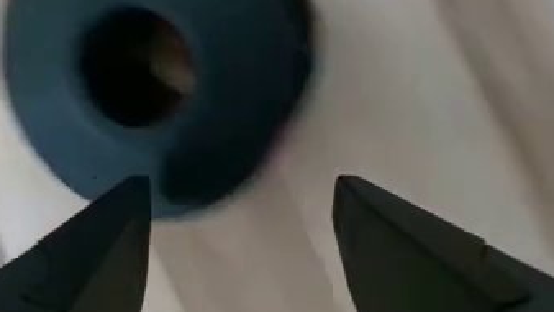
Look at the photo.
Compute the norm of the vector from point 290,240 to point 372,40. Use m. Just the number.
0.057
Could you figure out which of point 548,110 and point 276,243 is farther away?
point 276,243
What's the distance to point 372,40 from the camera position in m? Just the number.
0.132
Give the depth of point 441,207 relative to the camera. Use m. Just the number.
0.139
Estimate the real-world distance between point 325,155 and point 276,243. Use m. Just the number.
0.029
